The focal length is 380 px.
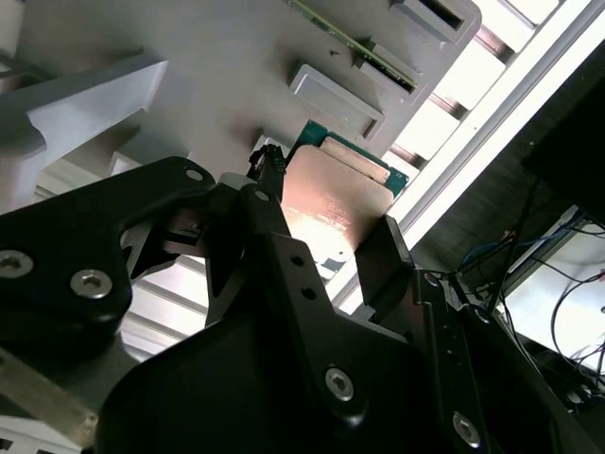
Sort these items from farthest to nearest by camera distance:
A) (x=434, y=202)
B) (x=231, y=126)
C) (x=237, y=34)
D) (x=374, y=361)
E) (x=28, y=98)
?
(x=434, y=202), (x=231, y=126), (x=237, y=34), (x=28, y=98), (x=374, y=361)

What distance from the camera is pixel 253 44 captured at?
0.212m

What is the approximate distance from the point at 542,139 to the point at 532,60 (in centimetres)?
106.2

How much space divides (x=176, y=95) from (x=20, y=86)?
8.2 centimetres

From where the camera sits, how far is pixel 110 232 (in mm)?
78

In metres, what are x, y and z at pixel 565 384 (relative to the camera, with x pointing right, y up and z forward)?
(1.096, -0.664, 1.533)

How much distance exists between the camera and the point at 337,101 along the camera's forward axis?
0.215 meters

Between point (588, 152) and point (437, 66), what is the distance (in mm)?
991

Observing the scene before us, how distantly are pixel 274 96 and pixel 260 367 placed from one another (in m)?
0.188

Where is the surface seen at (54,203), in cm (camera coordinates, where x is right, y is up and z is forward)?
(-5.2, 0.4, 7.8)

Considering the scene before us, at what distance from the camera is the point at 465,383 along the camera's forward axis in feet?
0.261

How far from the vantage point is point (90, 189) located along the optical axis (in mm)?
86

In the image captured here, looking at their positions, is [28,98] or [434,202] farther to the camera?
[434,202]

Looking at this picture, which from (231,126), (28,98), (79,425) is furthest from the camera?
(231,126)

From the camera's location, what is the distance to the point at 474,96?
0.232 meters

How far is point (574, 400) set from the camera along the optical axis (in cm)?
158.5

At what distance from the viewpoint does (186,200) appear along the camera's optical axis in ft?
0.336

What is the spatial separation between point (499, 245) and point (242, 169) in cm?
110.8

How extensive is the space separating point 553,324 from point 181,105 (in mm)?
1501

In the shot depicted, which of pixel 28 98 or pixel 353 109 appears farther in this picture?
pixel 353 109

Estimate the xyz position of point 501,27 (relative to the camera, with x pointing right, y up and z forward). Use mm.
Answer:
(115, 113, 212)

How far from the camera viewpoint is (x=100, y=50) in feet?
0.702
